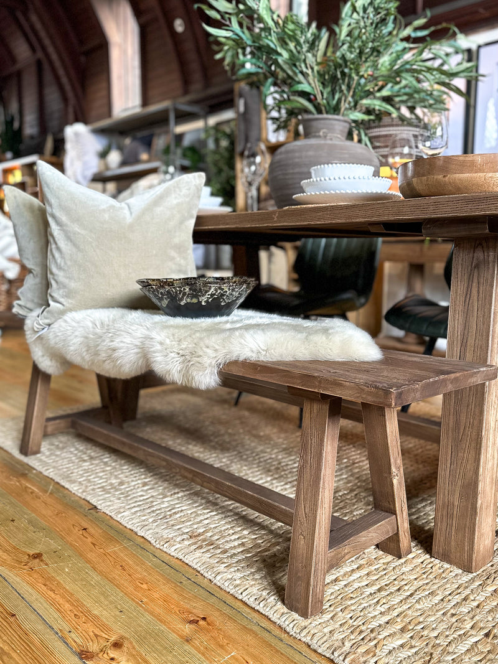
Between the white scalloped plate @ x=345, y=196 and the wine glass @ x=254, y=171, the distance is three feet.
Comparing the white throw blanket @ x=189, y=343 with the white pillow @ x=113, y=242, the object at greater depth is the white pillow.
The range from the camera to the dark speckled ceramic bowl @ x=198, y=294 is seven feet.
